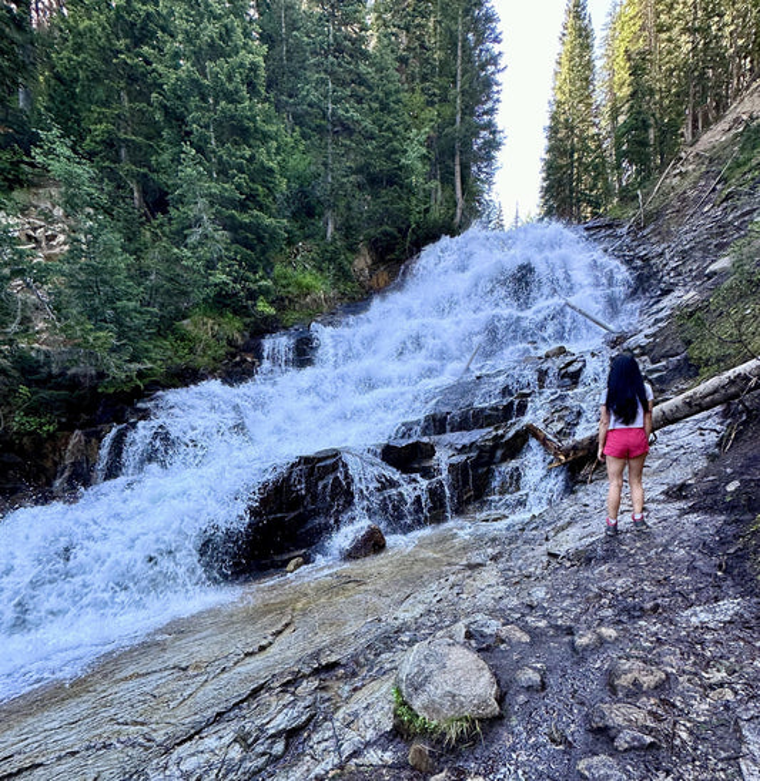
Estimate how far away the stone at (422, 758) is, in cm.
187.4
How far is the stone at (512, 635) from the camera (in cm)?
267.7
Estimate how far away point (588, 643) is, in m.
2.43
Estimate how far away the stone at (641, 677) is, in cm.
202.0
